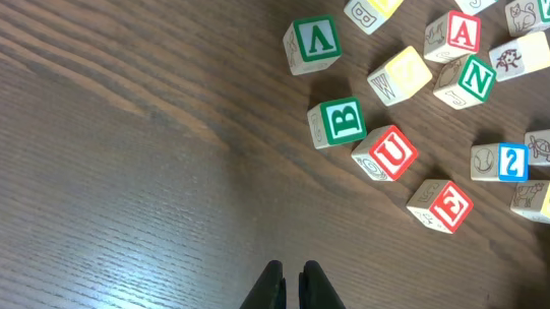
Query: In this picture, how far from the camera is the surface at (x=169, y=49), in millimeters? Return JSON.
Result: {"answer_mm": 239}
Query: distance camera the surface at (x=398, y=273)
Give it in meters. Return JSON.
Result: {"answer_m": 0.263}
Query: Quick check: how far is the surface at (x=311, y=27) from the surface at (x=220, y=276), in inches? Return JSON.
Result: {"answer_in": 7.3}
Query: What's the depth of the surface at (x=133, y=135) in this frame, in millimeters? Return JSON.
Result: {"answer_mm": 230}
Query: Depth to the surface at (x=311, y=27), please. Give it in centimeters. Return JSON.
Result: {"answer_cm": 22.9}
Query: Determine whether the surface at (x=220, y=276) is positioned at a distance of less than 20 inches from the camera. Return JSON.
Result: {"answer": true}
